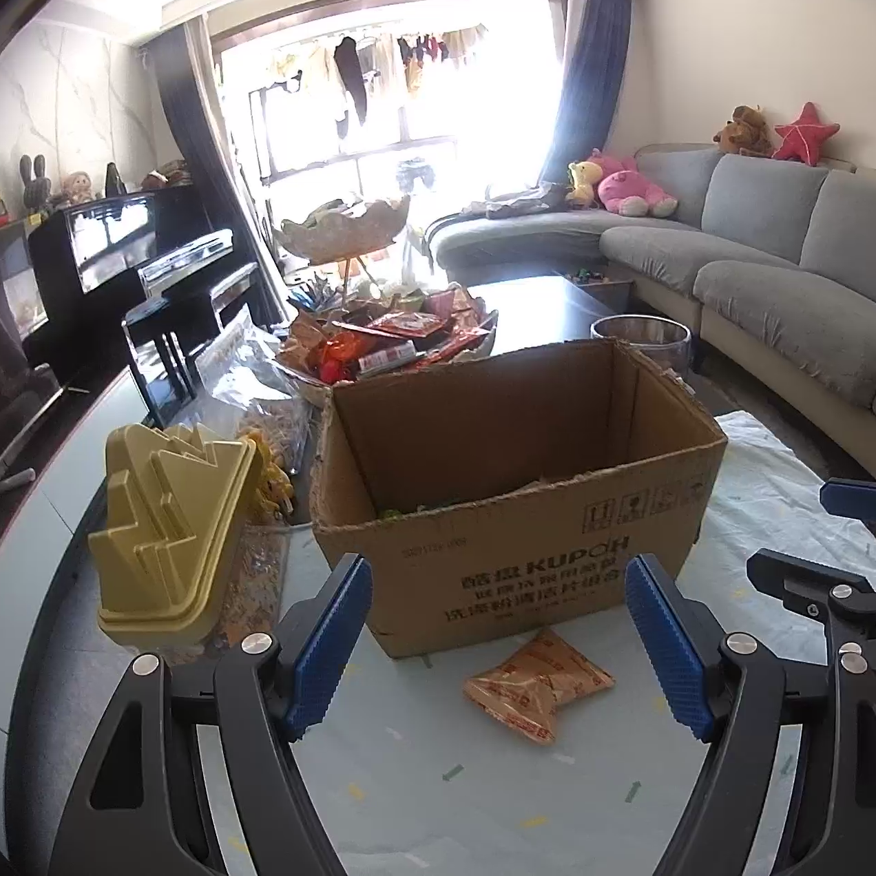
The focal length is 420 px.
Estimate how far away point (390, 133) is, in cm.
305.5
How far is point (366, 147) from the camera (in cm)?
308.1
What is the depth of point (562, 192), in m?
1.977
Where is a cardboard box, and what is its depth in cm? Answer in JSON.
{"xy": [505, 554], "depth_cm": 22.1}
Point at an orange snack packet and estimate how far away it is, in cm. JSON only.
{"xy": [547, 672], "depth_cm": 23.0}
